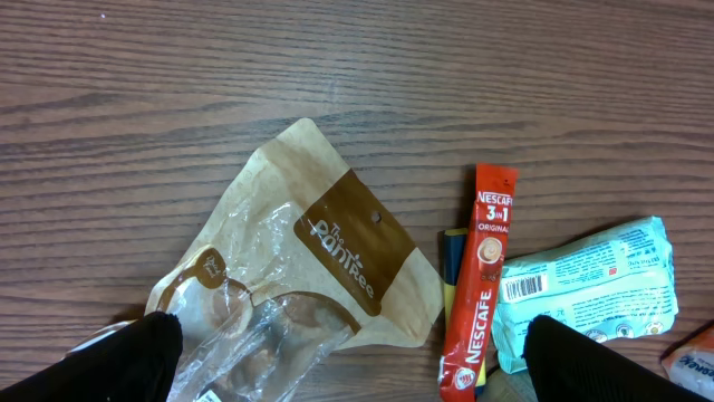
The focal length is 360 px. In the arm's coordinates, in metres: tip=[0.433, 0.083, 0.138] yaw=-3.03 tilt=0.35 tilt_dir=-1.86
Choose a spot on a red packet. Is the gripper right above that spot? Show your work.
Red packet: at (480, 277)
Spot straight below the gripper: (327, 241)
Offset right in the picture ≈ 0.095 m
Offset up in the picture ≈ -0.028 m
Picture right, in the arm's axes = (cos(yaw), sin(yaw)) = (cos(-3.03), sin(-3.03)) = (-0.994, -0.111)
Picture up, in the arm's axes = (-sin(yaw), cos(yaw)) = (0.111, -0.994)
Move = offset right × picture right + offset up × picture up = 0.095 × (-0.994, -0.111) + (-0.028) × (0.111, -0.994) = (-0.098, 0.017) m
Goal = tip + move = (0.433, 0.083) + (-0.098, 0.017) = (0.335, 0.100) m
Distance to move = √((-0.098)² + 0.017²) = 0.099 m
Lined up (within 0.02 m)? 0.099 ≥ 0.02, so no
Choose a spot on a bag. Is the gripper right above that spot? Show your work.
Bag: at (304, 279)
Spot straight below the gripper: (327, 241)
Offset right in the picture ≈ -0.013 m
Offset up in the picture ≈ -0.023 m
Picture right, in the arm's axes = (cos(yaw), sin(yaw)) = (cos(-3.03), sin(-3.03)) = (-0.994, -0.111)
Picture up, in the arm's axes = (-sin(yaw), cos(yaw)) = (0.111, -0.994)
Move = offset right × picture right + offset up × picture up = -0.013 × (-0.994, -0.111) + (-0.023) × (0.111, -0.994) = (0.010, 0.024) m
Goal = tip + move = (0.433, 0.083) + (0.010, 0.024) = (0.443, 0.107) m
Distance to move = √(0.010² + 0.024²) = 0.026 m
Lined up (within 0.02 m)? 0.026 ≥ 0.02, so no
